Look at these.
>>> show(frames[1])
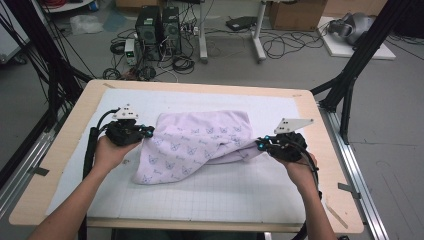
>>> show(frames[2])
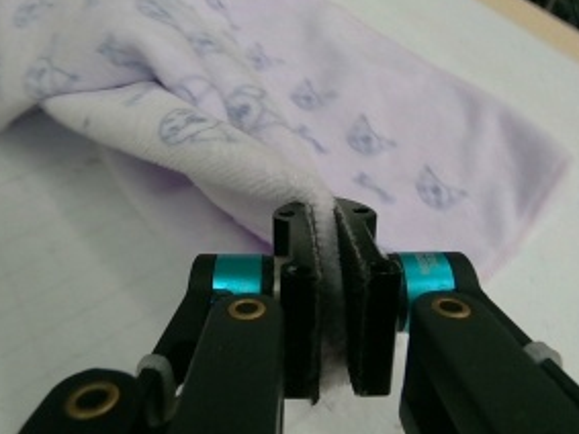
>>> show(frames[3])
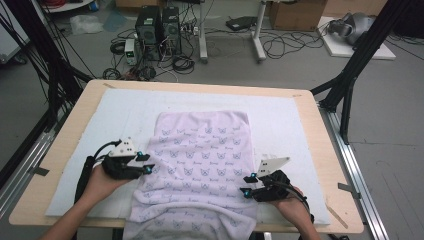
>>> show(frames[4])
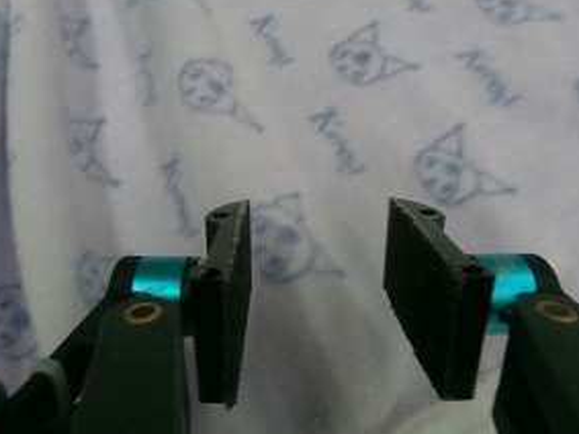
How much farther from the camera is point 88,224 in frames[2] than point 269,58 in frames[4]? 6.8 cm.
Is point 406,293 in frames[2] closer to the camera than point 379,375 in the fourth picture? Yep.
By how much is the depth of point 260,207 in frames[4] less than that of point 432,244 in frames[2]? 10.9 cm.
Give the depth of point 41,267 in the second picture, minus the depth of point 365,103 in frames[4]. 6.5 cm.
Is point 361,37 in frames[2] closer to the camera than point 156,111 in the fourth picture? Nope.
